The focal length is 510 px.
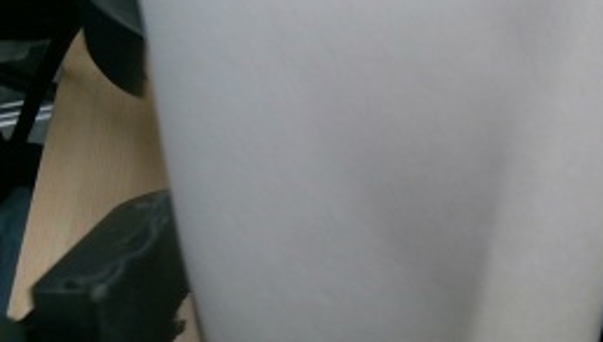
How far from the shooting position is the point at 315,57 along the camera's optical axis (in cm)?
5.1

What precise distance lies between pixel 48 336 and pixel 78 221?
8.58 inches

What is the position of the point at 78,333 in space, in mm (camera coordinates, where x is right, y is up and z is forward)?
(-28, -21, 65)

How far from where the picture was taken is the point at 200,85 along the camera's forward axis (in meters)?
0.058

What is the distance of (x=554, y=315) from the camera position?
0.062 meters

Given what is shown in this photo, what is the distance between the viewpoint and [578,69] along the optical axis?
0.051m

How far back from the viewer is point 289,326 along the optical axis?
0.204 ft

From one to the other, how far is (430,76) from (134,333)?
53 millimetres

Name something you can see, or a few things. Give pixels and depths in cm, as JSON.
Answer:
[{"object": "cup", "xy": [395, 181], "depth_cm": 5.3}]

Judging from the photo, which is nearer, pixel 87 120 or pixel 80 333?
pixel 80 333

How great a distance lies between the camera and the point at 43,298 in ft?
0.214

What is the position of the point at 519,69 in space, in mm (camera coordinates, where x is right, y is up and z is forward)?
(21, 10, 49)

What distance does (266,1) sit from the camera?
0.167 ft

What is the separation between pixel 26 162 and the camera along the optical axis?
33.3 cm

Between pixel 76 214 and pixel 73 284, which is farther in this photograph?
pixel 76 214

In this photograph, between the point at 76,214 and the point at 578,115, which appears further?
the point at 76,214

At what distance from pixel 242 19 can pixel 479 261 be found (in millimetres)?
36
